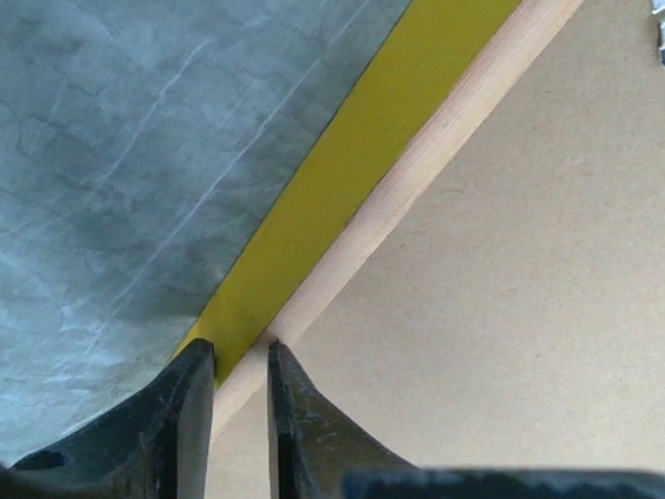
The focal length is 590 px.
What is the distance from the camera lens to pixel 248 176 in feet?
0.413

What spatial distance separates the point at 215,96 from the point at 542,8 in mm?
57

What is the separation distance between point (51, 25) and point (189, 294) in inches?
3.00

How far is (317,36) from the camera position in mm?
109

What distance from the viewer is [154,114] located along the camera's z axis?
0.103m

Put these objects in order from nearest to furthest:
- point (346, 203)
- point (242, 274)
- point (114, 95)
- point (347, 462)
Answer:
point (347, 462)
point (114, 95)
point (346, 203)
point (242, 274)

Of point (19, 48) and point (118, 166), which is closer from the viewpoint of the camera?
point (19, 48)

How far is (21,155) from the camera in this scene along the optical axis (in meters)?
0.094

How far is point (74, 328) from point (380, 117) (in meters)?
0.083

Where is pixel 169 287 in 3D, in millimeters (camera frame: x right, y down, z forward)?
(-40, 9, 139)

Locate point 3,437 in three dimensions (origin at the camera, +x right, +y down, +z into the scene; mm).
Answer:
(-90, 51, 149)

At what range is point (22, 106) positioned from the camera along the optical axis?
0.088 metres

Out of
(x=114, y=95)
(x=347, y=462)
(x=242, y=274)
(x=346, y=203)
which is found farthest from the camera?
(x=242, y=274)

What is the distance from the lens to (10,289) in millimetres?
113

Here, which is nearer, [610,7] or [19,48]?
[19,48]

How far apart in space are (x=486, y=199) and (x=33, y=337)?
0.117 metres

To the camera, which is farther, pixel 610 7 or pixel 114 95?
pixel 610 7

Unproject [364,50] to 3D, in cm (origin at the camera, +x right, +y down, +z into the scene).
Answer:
(0.6, -3.8, 11.7)

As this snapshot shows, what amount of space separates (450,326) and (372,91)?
98mm

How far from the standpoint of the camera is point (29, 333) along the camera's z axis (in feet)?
0.412

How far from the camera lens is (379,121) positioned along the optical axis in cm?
11.8

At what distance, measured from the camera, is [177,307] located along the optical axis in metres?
0.147

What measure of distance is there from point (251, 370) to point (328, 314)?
0.117ft
